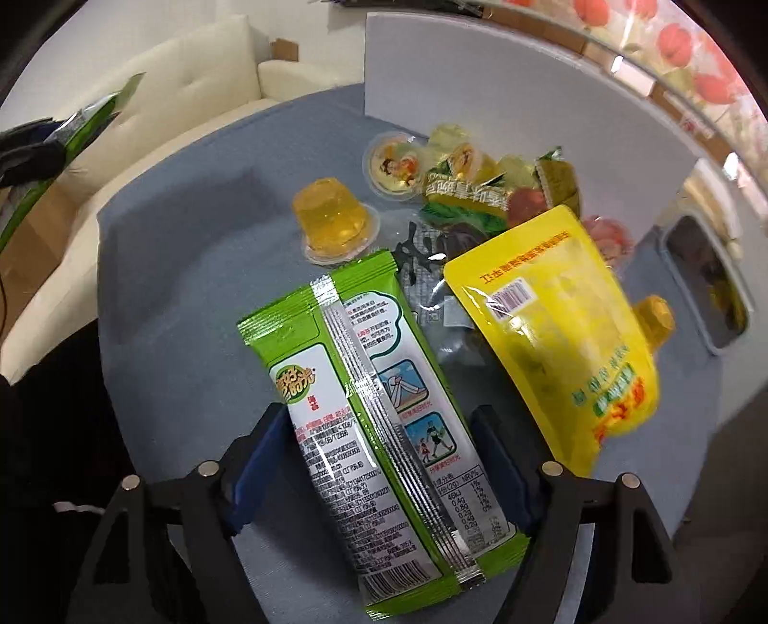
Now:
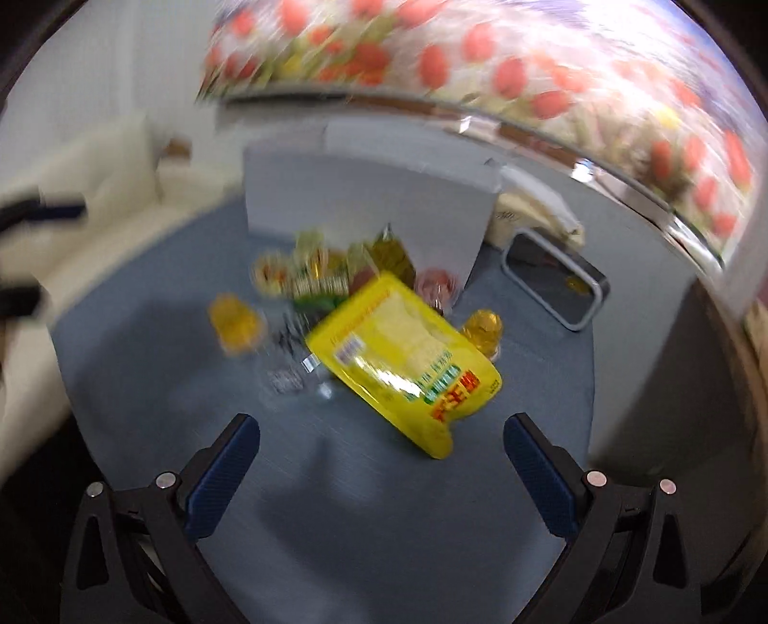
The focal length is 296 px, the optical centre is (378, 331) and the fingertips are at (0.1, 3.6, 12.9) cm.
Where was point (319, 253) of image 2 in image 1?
[468, 151]
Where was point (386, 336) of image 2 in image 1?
[561, 297]
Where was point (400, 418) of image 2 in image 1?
[552, 424]
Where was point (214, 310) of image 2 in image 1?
[303, 199]
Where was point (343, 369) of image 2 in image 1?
[494, 326]
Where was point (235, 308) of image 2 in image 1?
[335, 202]
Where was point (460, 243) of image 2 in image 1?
[642, 201]
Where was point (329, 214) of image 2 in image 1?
[480, 112]
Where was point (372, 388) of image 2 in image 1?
[529, 367]
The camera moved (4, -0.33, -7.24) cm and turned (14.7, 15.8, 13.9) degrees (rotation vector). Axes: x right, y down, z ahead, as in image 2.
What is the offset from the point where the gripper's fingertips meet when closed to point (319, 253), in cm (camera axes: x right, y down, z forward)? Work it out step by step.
In image 1: (468, 151)
Lens distortion: too large to triangulate
Depth by eye ≈ 26.3 cm
Right of the camera ≈ -5.4 cm
Down from the camera ≈ -7.2 cm
From the fingertips = (right, down, depth) - fingertips = (-5.4, -7.2, 26.3) - (0.1, 3.6, 12.9) = (-5.5, -10.8, 13.4) cm
If I closed now, would that point be between the fingertips? no
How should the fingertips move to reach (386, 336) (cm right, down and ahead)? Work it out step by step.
In image 1: (561, 297)
Lens distortion: too large to triangulate
Depth by eye ≈ 20.5 cm
Right of the camera = (x - centre x) · depth / focal length = (386 - 378) · 20.5 / 296 = 0.6 cm
Down from the camera = (y - centre y) · depth / focal length = (336 - 331) · 20.5 / 296 = 0.3 cm
From the fingertips = (right, down, depth) - fingertips = (0.6, 0.3, 20.5) - (0.1, 3.6, 12.9) = (0.5, -3.3, 7.6) cm
If I closed now, would that point be between the fingertips? no
